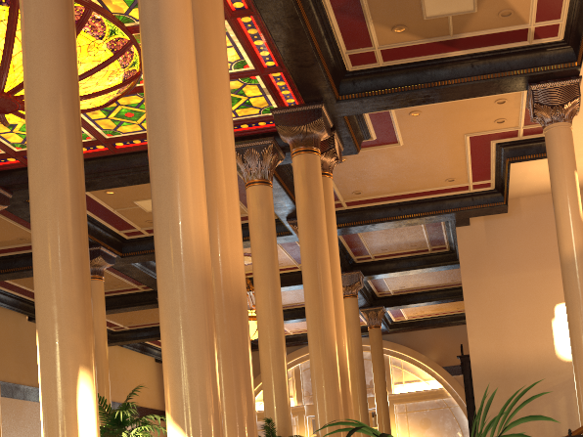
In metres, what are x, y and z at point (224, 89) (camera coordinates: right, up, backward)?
(-0.51, 0.96, -7.03)

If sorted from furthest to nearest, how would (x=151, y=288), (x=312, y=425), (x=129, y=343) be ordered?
(x=312, y=425) → (x=129, y=343) → (x=151, y=288)

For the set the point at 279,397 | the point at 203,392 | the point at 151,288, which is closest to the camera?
the point at 203,392

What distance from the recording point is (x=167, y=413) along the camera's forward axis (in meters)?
5.49

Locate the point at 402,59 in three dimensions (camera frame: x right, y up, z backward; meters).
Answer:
(1.32, 1.89, -10.69)

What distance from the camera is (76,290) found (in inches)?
231

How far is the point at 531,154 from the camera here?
13.2m

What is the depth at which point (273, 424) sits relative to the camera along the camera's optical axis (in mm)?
10894

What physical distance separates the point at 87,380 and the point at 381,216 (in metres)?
10.5

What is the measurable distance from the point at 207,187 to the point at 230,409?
168 centimetres

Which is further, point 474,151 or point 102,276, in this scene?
point 102,276

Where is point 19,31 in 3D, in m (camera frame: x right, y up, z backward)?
(-2.55, 1.69, -9.10)

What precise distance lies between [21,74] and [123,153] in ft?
10.9

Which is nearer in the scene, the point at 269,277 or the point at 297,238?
the point at 269,277

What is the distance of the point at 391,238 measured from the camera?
58.5ft

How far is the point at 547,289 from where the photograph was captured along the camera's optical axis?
1561 centimetres

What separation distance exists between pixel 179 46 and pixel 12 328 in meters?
15.6

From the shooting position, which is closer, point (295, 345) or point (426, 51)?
point (426, 51)

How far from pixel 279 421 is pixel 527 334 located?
6.47 meters

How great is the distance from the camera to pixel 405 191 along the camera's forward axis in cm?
1514

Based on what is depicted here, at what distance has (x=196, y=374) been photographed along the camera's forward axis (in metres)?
5.48

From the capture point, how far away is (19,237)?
16.1 m

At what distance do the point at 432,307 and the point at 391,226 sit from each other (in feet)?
31.6
